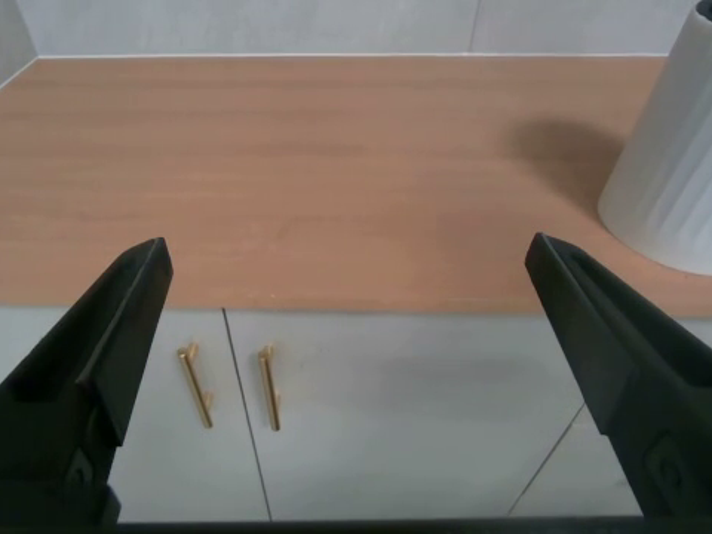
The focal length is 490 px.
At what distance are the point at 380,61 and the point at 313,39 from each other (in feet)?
0.401

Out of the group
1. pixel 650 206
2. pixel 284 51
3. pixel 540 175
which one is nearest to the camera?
pixel 650 206

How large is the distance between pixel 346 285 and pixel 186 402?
0.259 metres

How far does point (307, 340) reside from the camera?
1.504 feet

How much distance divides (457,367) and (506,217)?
16.6 centimetres

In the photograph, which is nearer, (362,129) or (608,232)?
(608,232)

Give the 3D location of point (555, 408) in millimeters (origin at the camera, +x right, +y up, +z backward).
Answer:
(237, -170, -593)

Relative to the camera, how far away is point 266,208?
0.517 meters

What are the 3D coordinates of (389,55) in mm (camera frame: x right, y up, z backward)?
(58, 375, -868)

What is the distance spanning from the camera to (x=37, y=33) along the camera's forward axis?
0.796 m

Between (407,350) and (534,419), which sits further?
(534,419)

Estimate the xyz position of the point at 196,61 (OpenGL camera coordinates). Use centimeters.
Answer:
(-27.7, 35.6, -81.9)

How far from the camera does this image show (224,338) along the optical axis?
0.453 m

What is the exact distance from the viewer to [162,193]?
0.530 metres

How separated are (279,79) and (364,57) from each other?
0.571 ft

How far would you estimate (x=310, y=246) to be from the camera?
474 mm

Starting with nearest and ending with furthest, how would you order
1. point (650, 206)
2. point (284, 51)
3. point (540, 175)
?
point (650, 206), point (540, 175), point (284, 51)

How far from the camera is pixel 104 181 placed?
54.2 cm

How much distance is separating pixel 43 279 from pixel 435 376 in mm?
399

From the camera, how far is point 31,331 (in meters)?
0.427

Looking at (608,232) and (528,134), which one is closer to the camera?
(608,232)

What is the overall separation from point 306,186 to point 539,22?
1.866 ft

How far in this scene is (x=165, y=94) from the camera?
719 millimetres
